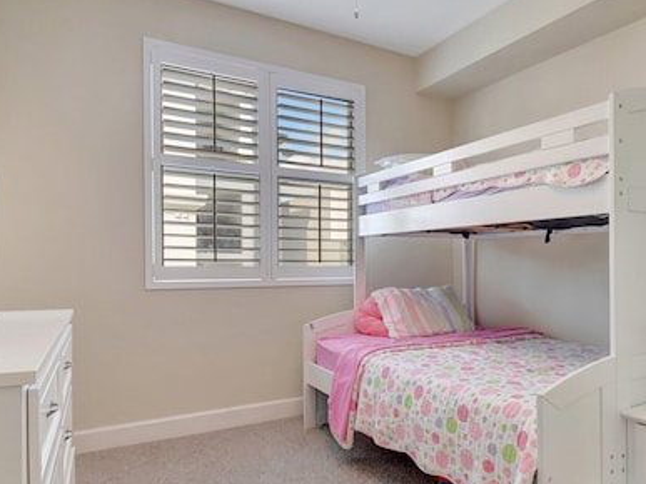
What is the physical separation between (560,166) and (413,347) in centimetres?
125

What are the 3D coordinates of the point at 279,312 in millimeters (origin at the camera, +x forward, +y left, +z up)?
(3404, 262, -457)

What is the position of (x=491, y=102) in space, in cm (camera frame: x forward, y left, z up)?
(364, -124, 102)

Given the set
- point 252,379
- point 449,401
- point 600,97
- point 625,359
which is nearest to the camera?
point 625,359

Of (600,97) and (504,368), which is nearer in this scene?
(504,368)

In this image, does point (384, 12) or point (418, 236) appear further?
point (418, 236)

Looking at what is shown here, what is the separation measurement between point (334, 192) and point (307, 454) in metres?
1.71

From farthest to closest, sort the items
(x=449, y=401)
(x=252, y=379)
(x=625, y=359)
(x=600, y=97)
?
(x=252, y=379) → (x=600, y=97) → (x=449, y=401) → (x=625, y=359)

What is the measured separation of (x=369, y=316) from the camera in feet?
10.6

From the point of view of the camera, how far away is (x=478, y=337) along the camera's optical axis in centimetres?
290

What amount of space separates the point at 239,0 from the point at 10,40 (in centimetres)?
121

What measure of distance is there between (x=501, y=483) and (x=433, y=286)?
232 cm

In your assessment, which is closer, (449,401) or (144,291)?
(449,401)

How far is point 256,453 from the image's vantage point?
9.20 feet

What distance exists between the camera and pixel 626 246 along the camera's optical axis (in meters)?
1.57

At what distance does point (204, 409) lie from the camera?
3.20m

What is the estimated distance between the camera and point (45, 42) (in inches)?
115

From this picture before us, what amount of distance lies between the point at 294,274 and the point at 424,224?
1088 mm

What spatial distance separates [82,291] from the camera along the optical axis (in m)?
2.95

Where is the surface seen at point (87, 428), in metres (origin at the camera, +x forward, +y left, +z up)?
(2.96, 1.23, -0.99)

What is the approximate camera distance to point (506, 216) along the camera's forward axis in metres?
2.13

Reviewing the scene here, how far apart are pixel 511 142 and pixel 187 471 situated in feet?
7.09

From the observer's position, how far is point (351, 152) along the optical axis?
367 cm
